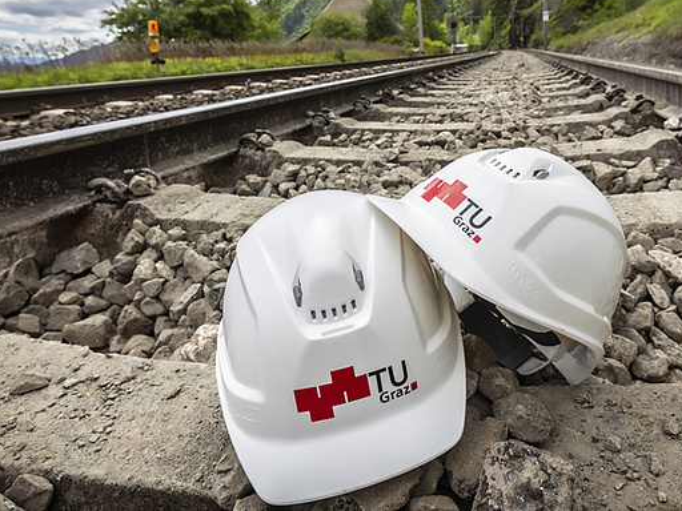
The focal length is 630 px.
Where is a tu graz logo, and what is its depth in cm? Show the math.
Pixel: (352, 390)
Endpoints: (297, 403), (414, 381)
Apparent size = √((414 - 297)² + (403 - 381)²) = 119 px
Actual size ≈ 10.1 cm
Distance from the camera = focal length · actual size / apparent size = 630 · 10.1 / 119 = 53.5 cm
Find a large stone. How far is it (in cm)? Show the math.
Pixel: (472, 454)
Endpoints: (453, 491), (490, 417)
Apparent size = √((490 - 453)² + (491 - 417)²) = 83 px
Actual size ≈ 7.2 cm
Distance from the camera = focal length · actual size / apparent size = 630 · 7.2 / 83 = 54.7 cm
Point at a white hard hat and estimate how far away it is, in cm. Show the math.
Pixel: (336, 350)
Endpoints: (325, 190), (344, 491)
Apparent size = √((344 - 325)² + (491 - 190)²) = 302 px
Actual size ≈ 25.6 cm
Distance from the camera = focal length · actual size / apparent size = 630 · 25.6 / 302 = 53.4 cm
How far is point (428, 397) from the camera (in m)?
0.54
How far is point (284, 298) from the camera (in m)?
0.53
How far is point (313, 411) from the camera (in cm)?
52.8
